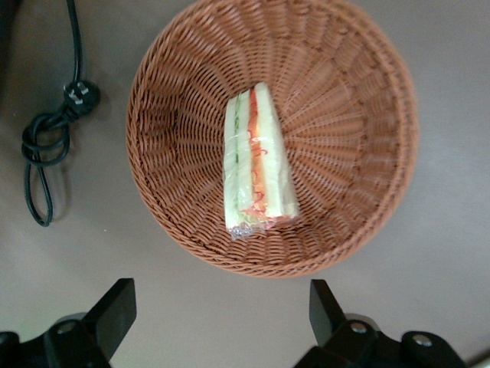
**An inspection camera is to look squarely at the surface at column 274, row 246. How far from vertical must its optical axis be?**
62°

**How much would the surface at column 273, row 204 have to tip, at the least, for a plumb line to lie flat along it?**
45°

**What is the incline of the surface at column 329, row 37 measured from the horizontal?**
56°

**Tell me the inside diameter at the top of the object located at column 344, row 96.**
274 millimeters

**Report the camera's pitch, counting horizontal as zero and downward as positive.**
72°

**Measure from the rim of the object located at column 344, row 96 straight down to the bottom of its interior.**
42 millimeters

